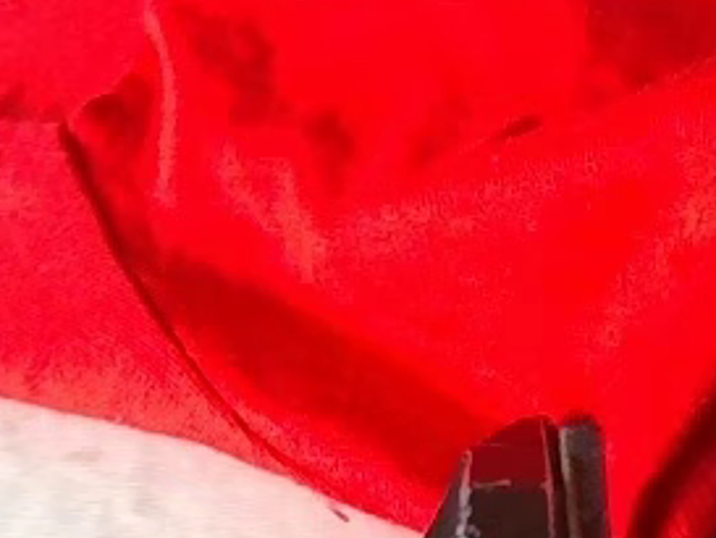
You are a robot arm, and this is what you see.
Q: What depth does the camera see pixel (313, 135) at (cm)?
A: 13.0 centimeters or so.
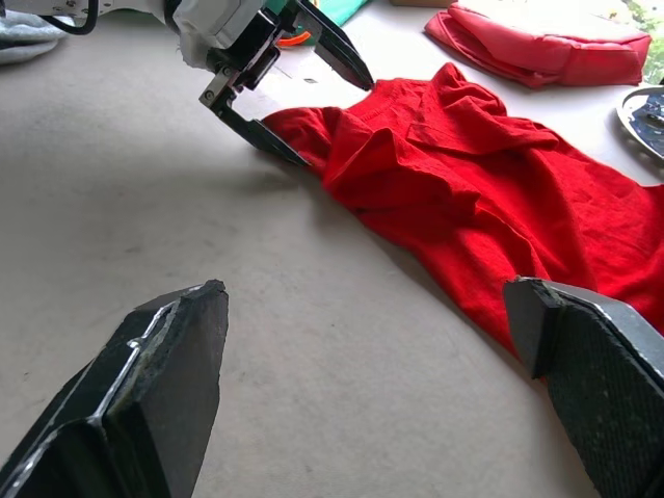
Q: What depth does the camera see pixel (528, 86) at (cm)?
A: 45.6 centimeters or so.
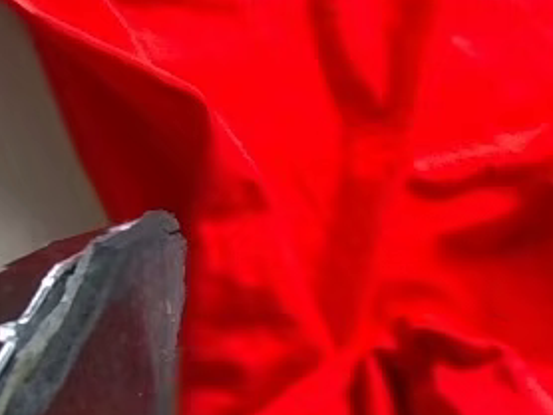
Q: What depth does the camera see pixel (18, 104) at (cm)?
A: 17.7 centimeters or so.
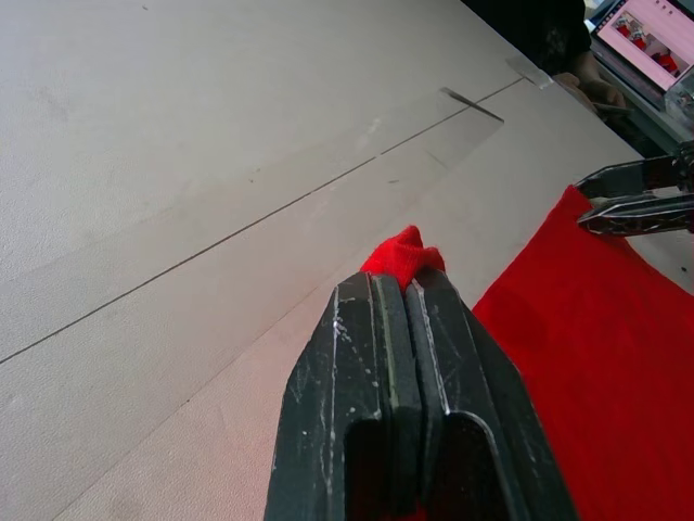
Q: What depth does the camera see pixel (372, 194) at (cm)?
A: 20.9 centimeters or so.
